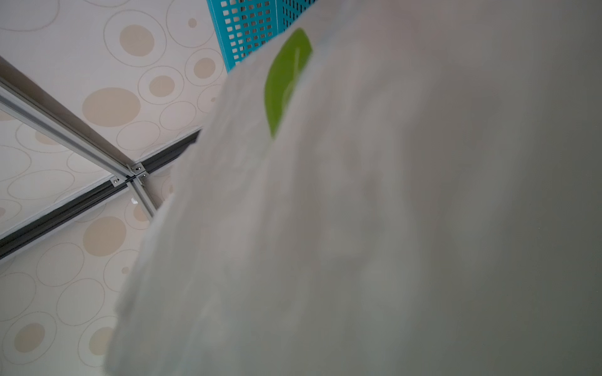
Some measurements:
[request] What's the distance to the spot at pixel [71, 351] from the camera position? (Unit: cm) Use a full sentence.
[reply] Measured from the camera, the spot at pixel [71, 351] is 51.9 cm away.
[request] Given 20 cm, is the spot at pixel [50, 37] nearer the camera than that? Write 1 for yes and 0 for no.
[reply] 0
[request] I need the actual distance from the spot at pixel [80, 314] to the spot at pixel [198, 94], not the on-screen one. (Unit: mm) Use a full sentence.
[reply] From the spot at pixel [80, 314] to the spot at pixel [198, 94] it is 619 mm.
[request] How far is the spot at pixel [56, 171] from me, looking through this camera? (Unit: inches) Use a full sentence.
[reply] The distance from the camera to the spot at pixel [56, 171] is 19.1 in.
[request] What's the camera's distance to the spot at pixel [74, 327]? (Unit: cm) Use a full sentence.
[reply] The estimated depth of the spot at pixel [74, 327] from the camera is 53.2 cm.
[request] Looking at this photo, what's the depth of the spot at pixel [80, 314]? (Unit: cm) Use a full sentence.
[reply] The spot at pixel [80, 314] appears at a camera distance of 54.1 cm.
